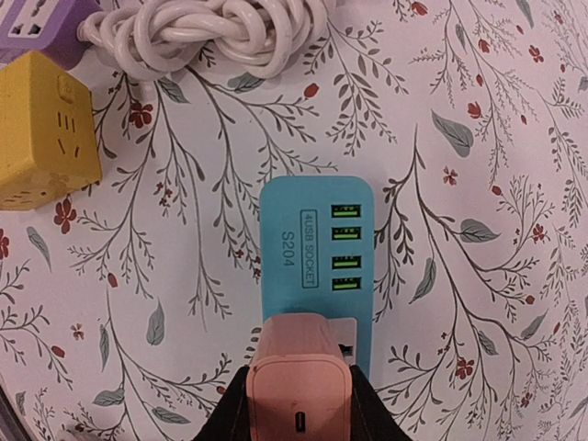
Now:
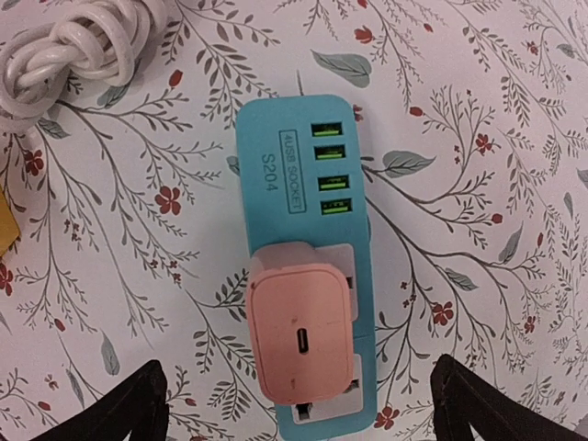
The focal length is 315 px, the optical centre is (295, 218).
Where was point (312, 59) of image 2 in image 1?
[430, 118]
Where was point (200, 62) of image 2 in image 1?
[337, 85]
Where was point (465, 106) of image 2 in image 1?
[533, 196]
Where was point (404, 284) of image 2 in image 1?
[444, 334]
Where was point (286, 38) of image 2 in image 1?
[414, 91]
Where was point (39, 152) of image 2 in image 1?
[149, 106]
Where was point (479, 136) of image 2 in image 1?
[536, 225]
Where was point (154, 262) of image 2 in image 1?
[240, 252]
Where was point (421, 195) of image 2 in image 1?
[480, 262]
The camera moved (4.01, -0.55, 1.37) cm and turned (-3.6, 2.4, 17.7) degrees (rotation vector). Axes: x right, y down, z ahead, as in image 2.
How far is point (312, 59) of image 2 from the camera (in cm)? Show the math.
Same point in image 1: (430, 118)
Lens distortion: too large to triangulate
Depth ~ 15.0 cm
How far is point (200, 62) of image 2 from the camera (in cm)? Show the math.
Same point in image 1: (337, 85)
Lens distortion: too large to triangulate
Depth ~ 14.3 cm
